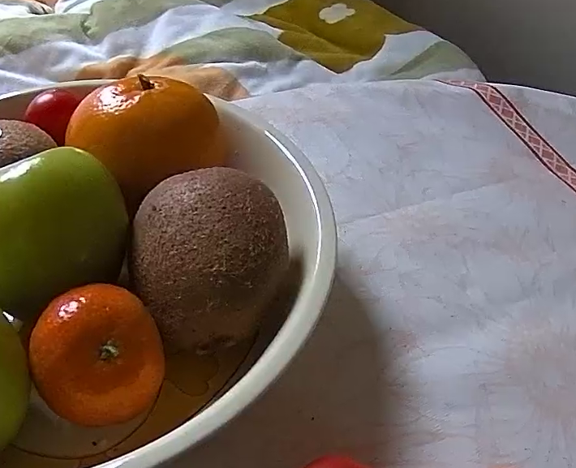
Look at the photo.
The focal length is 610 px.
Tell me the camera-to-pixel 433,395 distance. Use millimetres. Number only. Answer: 194
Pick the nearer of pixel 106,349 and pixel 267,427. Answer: pixel 106,349
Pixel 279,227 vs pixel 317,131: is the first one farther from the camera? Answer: no
